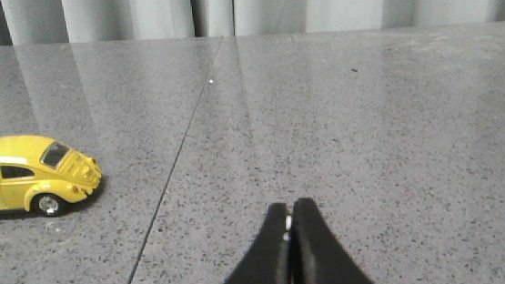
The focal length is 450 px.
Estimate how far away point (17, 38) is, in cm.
68.1
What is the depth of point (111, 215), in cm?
27.7
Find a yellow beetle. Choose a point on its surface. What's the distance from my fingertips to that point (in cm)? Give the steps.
Where the fingertips would meet: pixel (299, 235), depth ~ 11.7 cm
Yellow beetle: pixel (45, 175), depth ~ 27.3 cm
Forward = object depth - fingertip depth = 27.3 - 11.7 = 15.6 cm
Right of the fingertips ~ -15.0 cm
Down from the fingertips ~ 0.6 cm
Straight-line distance = sqrt(forward**2 + right**2 + down**2) = sqrt(15.6**2 + (-15.0)**2 + 0.6**2) = 21.6 cm
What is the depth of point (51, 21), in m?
0.699
